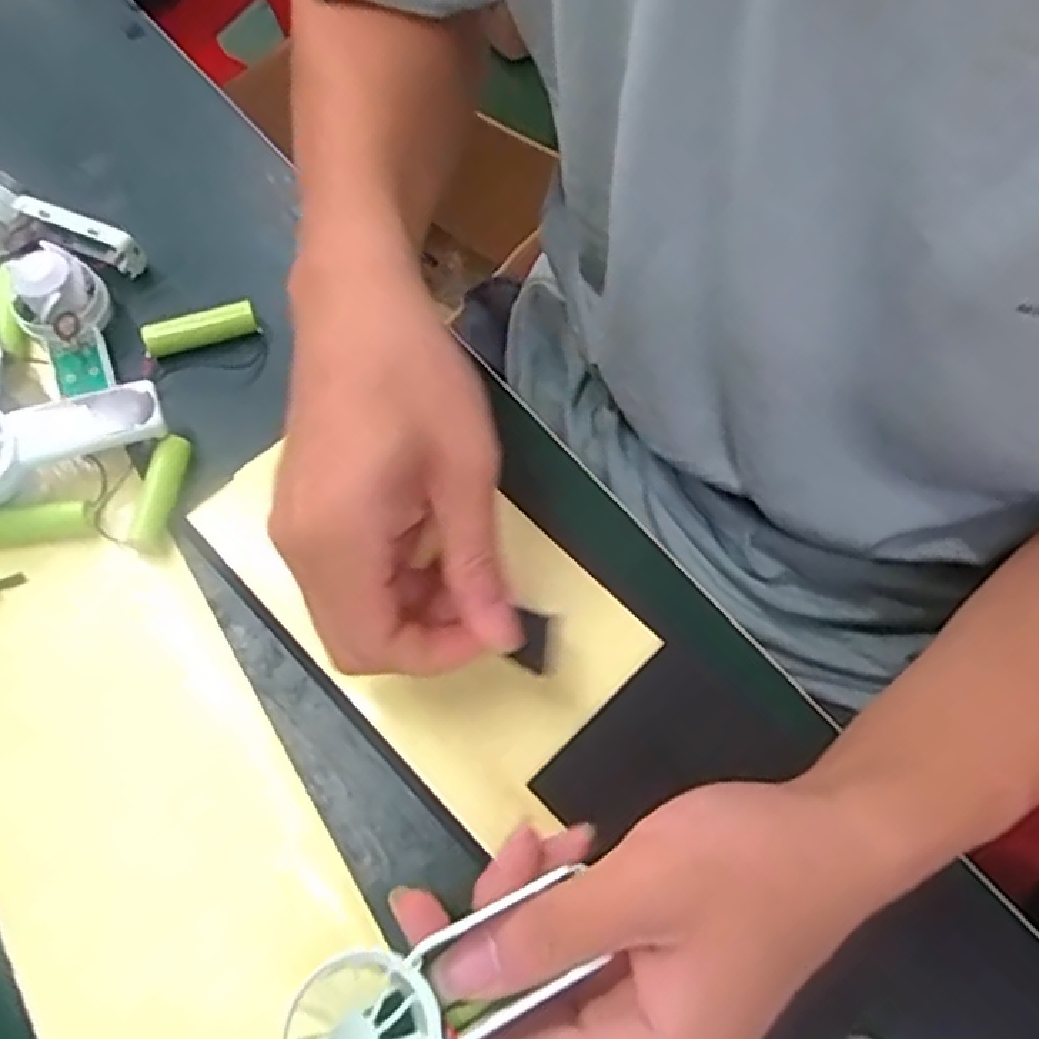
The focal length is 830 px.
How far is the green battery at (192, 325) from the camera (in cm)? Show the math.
Endpoints: (143, 343), (255, 314)
Physical span ≈ 5.3 cm
Span in pixels = sqrt((255 - 143)^2 + (343 - 314)^2) = 116 px
Depth = focal length * physical span / span in pixels = 830 * 5.3 / 116 = 37.9 cm
